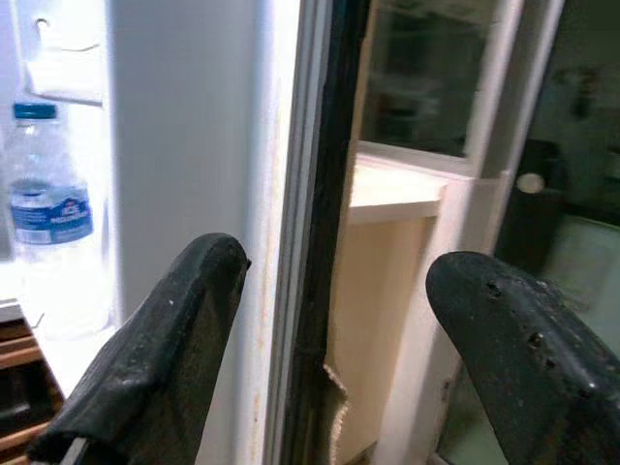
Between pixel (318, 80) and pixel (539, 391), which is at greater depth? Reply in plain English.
Between pixel (539, 391) and pixel (318, 80), the one that lies farther from the camera is pixel (318, 80).

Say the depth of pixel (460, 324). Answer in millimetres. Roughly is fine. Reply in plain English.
Pixel (460, 324) sits 87 mm from the camera.

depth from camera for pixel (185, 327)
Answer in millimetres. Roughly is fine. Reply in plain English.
The camera sees pixel (185, 327) at a depth of 64 mm.

